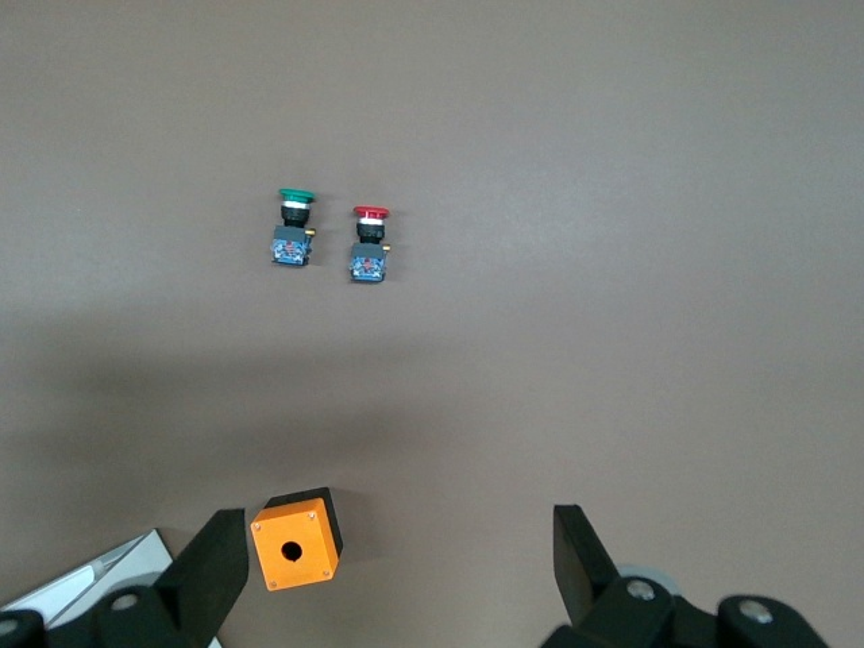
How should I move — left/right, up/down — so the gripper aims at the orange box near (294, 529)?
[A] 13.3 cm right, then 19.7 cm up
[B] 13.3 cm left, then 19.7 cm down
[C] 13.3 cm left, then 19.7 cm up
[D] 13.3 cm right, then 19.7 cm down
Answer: [B] 13.3 cm left, then 19.7 cm down
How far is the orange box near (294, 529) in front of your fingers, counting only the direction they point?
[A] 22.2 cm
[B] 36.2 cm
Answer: [B] 36.2 cm
